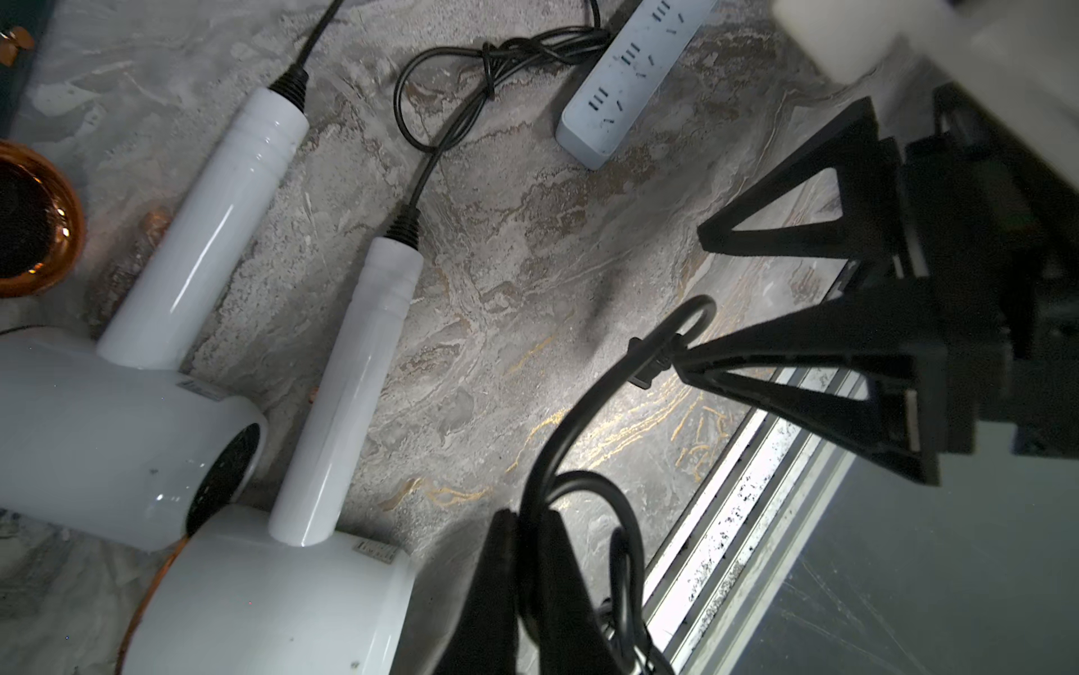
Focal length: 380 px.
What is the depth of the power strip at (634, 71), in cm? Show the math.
True size ≈ 4.3 cm
Endpoints: (605, 52), (657, 87)
Size in pixels = sqrt((657 - 605)^2 + (87 - 52)^2) = 63 px
Distance from the camera = focal length * true size / size in pixels = 380 * 4.3 / 63 = 25.9 cm
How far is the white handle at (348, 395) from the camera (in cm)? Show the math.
True size ≈ 3.2 cm
Endpoints: (319, 384), (375, 405)
Size in pixels = sqrt((375 - 319)^2 + (405 - 384)^2) = 60 px
Distance from the camera = focal length * true size / size in pixels = 380 * 3.2 / 60 = 20.3 cm
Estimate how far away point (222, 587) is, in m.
0.175
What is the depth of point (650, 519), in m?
0.273
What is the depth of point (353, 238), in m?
0.255
